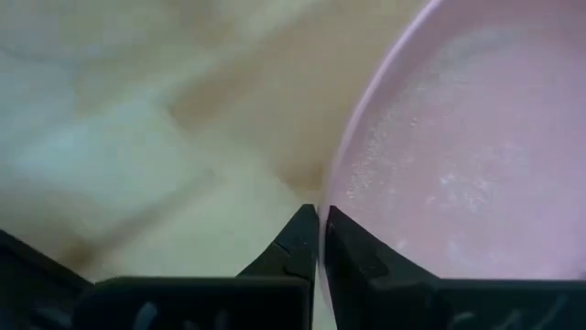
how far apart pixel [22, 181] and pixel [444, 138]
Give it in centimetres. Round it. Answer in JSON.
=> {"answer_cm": 18}
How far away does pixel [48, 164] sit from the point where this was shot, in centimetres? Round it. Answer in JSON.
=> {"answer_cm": 13}
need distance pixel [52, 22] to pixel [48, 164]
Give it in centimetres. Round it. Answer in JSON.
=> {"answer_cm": 6}
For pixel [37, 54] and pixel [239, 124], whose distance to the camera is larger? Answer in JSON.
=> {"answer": "pixel [239, 124]"}
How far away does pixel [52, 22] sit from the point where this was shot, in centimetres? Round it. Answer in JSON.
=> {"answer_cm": 11}
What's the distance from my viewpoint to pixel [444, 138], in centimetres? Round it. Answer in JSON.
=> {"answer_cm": 12}
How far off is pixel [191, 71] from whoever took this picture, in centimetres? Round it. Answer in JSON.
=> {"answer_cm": 13}
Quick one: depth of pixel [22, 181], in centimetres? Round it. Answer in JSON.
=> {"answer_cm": 12}
